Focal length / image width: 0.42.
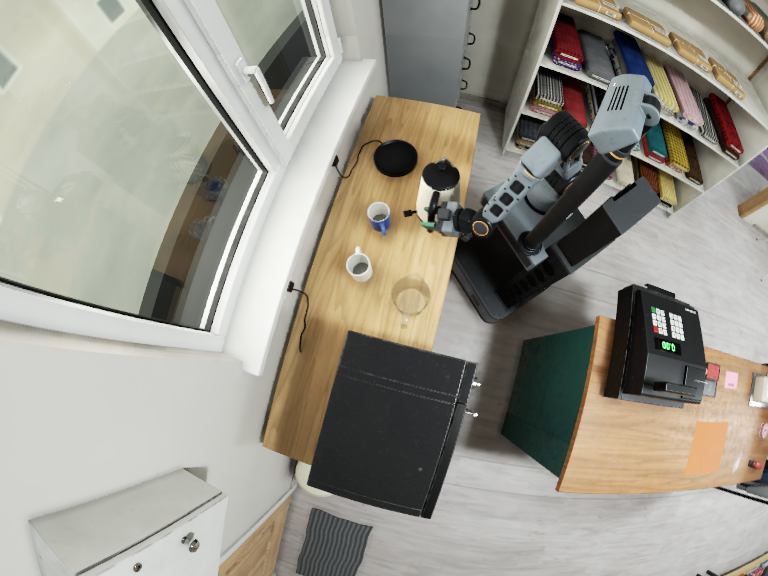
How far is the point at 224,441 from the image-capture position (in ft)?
2.72

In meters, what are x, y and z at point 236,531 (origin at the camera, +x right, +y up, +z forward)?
(-0.605, -0.999, 0.958)

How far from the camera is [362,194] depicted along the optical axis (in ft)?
4.03

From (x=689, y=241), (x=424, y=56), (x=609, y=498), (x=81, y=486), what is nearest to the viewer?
(x=81, y=486)

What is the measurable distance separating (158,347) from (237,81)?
2.127 ft

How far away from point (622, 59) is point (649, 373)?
5.467 feet

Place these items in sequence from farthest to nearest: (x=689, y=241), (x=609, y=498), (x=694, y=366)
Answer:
(x=689, y=241)
(x=609, y=498)
(x=694, y=366)

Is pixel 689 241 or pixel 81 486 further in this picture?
pixel 689 241

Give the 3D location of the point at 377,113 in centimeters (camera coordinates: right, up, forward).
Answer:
(-3.0, 79.5, 132.1)

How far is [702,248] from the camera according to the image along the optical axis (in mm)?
1830

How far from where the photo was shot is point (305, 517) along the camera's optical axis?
166.9 centimetres

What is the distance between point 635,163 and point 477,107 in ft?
4.53

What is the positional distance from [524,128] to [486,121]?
0.42m

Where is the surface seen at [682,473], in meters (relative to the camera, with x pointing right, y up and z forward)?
(1.255, -0.780, 0.769)

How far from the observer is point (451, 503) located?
1.64 metres

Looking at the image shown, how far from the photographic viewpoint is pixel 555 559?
144.9 cm

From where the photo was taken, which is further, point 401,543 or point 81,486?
point 401,543

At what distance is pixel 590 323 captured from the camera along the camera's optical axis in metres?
1.81

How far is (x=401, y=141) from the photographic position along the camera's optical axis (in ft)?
4.11

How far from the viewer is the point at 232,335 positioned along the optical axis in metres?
0.91

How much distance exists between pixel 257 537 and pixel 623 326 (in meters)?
1.88

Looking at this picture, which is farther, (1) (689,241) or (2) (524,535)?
(1) (689,241)

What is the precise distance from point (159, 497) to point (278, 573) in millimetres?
1963
